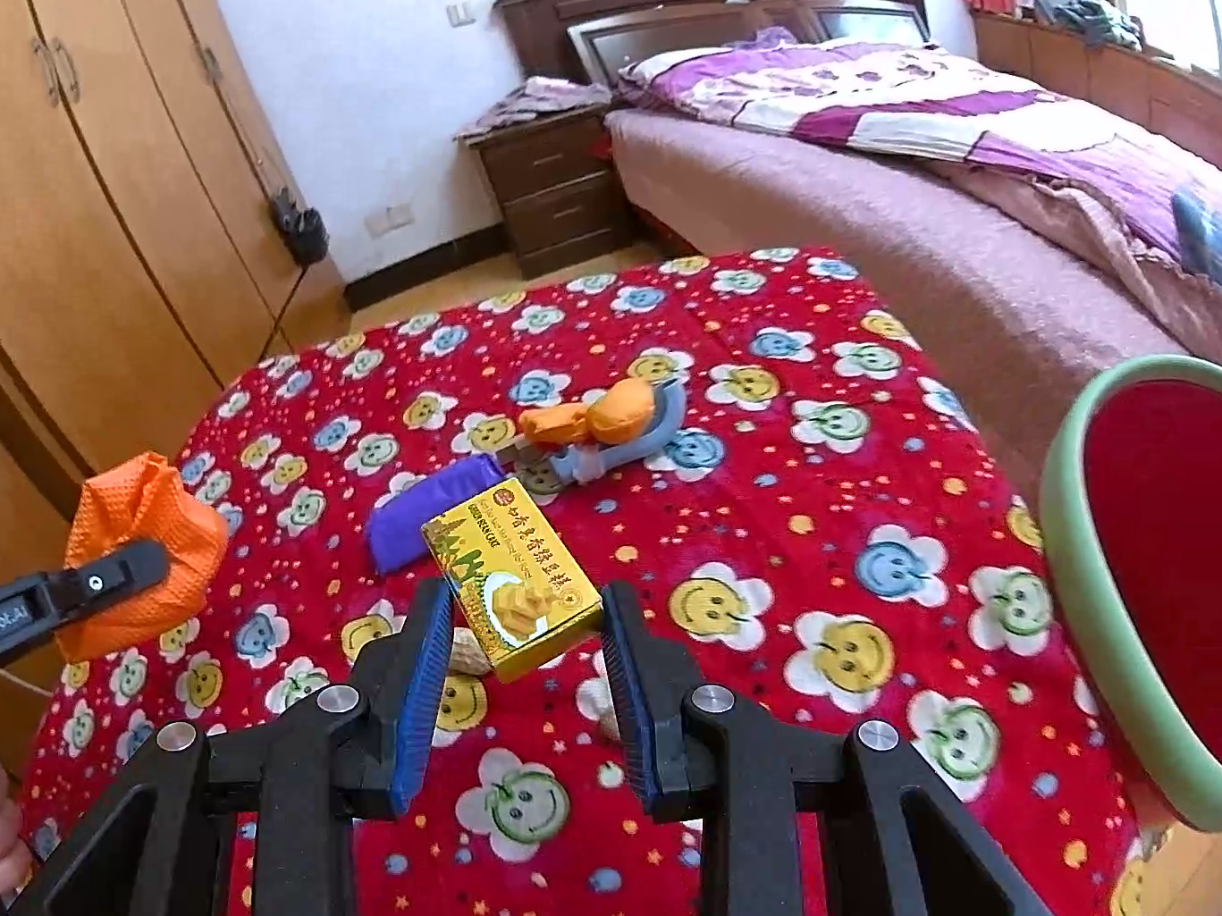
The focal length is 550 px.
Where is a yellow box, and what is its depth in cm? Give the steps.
Position in the image: (513, 578)
Edge pixels: (460, 605), (566, 547)
Apparent size = sqrt((566 - 460)^2 + (605 - 547)^2) = 121 px
Physical size ≈ 2.6 cm
Depth = focal length * physical size / apparent size = 550 * 2.6 / 121 = 11.8 cm
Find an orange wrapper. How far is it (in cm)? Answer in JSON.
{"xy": [589, 417], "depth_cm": 24.0}
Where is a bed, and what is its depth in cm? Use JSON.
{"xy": [947, 180], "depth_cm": 63.3}
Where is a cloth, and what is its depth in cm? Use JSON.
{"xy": [813, 600], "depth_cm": 17.7}
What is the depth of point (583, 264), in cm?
176.1
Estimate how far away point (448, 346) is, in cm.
40.3
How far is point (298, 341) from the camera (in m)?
1.355
